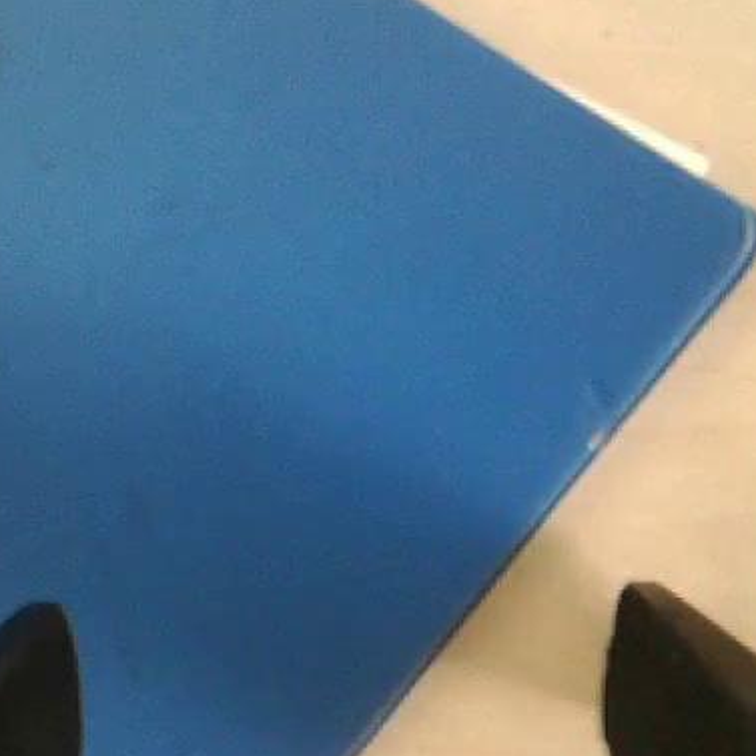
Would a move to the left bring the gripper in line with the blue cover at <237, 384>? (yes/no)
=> yes
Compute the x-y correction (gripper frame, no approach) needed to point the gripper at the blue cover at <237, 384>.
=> You'd move 0.015 metres left and 0.026 metres up.
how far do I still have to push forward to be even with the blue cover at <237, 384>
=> 0.034 metres or so.
